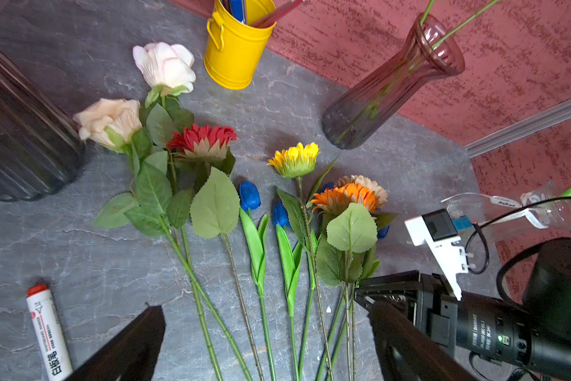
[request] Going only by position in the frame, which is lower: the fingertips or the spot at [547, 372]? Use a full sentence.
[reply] The spot at [547, 372] is lower in the frame.
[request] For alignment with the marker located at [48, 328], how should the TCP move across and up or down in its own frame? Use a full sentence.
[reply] Pointing the fingers straight at the marker located at [48, 328] calls for a shift of 8.1 inches left and 4.3 inches down.
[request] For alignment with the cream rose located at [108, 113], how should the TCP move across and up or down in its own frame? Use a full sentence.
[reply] Pointing the fingers straight at the cream rose located at [108, 113] calls for a shift of 7.2 inches left and 2.0 inches up.
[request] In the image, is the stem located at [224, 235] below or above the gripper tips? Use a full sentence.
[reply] The stem located at [224, 235] appears above the gripper tips in the image.
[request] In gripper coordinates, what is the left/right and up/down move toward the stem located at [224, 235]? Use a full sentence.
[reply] In the gripper frame, pointing the fingers straight at the stem located at [224, 235] calls for a shift of 2.3 inches left and 3.7 inches down.
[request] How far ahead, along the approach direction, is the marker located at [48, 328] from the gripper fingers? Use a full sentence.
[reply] The along-axis distance from the fingertips to the marker located at [48, 328] works out to 2.6 inches.
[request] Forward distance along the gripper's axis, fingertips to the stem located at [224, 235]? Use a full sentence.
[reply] The fingertips would draw level with the stem located at [224, 235] after a forward move of 6.9 inches.
